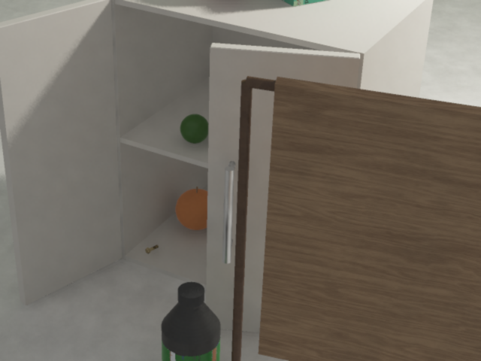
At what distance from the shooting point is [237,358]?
99.6cm

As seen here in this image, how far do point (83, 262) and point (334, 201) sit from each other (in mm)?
525

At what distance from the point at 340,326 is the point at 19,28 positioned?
502mm

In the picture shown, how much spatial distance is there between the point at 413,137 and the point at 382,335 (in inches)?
8.89

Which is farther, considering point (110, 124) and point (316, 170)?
point (110, 124)

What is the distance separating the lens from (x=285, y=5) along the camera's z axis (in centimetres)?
111.8

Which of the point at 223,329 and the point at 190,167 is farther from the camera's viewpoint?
the point at 190,167

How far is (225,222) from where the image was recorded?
106.4 centimetres

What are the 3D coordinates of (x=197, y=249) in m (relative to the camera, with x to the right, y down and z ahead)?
(-0.065, 0.103, 1.340)

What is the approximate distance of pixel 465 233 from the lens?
833 mm

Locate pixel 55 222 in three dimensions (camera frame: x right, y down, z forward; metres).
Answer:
(-0.248, 0.056, 1.199)

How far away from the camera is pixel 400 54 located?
1.120 m

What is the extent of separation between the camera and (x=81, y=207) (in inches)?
48.16

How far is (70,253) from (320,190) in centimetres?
50.6

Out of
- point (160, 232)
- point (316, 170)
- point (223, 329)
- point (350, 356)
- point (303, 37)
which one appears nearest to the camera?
point (316, 170)

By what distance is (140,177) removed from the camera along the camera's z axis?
1.299 metres

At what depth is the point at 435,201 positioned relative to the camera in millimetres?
826
